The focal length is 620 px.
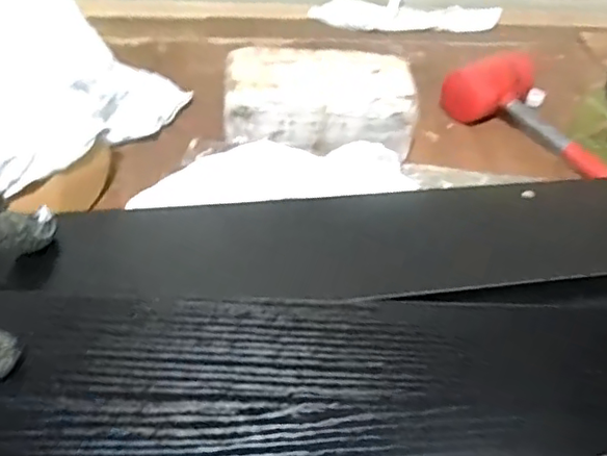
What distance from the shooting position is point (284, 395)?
0.301 metres

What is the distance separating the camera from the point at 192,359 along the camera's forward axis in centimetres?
31.4

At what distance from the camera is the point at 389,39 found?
102.8 cm

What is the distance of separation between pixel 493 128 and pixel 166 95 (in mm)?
442

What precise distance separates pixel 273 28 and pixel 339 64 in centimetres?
32.6

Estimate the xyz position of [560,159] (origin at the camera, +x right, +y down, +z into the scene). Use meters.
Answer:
(0.345, -0.091, 0.802)

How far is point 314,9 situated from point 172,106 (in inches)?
15.24

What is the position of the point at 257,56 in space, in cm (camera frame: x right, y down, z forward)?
(-5.0, -20.1, 76.9)

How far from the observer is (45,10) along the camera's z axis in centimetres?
71.6

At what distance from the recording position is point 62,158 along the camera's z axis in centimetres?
67.8

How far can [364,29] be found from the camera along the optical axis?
105.6cm

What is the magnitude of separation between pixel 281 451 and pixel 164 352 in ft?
0.255

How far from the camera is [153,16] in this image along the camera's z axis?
106.1 cm

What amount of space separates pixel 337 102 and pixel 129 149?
0.259 meters

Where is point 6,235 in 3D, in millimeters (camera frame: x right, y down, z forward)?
(-152, 6, 348)

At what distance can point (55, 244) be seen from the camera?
0.386 metres

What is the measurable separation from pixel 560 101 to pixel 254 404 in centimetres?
84.7

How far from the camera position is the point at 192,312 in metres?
0.331
